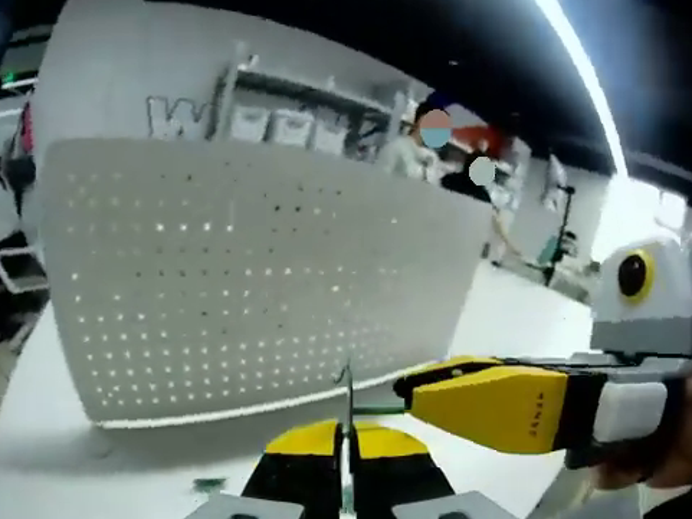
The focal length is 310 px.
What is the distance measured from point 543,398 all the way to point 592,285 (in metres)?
3.95

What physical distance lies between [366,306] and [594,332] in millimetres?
356

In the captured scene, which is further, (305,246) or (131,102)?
(131,102)

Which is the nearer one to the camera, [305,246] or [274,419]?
[305,246]

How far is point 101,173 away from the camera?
21.8 centimetres

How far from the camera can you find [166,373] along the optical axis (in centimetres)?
32.0

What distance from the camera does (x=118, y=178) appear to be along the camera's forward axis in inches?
9.10

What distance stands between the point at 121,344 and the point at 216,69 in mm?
2740

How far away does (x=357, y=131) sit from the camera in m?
3.03

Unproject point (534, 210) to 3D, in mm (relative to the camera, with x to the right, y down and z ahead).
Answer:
(3307, -904, 4605)

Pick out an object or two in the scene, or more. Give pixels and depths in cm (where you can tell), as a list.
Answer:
- thin metal hook wire [348, 400]
- white perforated panel [263, 279]: 35.8 cm
- white table [91, 516]

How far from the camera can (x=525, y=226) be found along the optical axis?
470.8cm

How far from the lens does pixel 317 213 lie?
0.37m

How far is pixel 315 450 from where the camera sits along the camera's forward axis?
7.9 centimetres

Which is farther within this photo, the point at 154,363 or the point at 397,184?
the point at 397,184

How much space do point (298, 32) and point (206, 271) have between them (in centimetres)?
307.9

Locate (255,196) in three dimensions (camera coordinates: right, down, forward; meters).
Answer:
(-0.098, -0.070, 0.319)

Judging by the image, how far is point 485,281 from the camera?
149.0 centimetres
